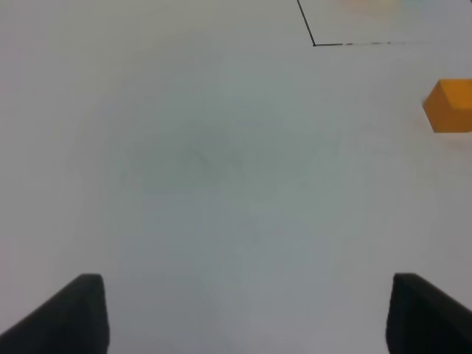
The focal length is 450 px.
- forward reach from the jaw tips to the orange block located at 449,105: 324mm.
- the orange block located at 449,105 side relative to gripper (left/right): Right.
